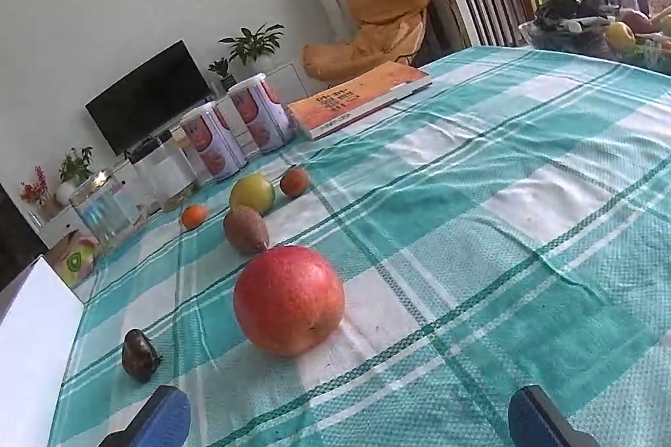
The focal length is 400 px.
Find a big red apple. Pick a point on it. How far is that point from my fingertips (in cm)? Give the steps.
Where the fingertips would meet: pixel (350, 386), depth ≈ 12.9 cm
Big red apple: pixel (290, 307), depth ≈ 22.0 cm
Forward = object depth − fingertip depth = 22.0 − 12.9 = 9.1 cm
Right of the fingertips ≈ -3.3 cm
Down from the fingertips ≈ -1.9 cm
Distance = √(forward² + right² + down²) = √(9.1² + (-3.3)² + (-1.9)²) = 9.9 cm
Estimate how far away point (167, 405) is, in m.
0.100
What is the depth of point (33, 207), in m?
2.472
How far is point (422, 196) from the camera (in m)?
0.334
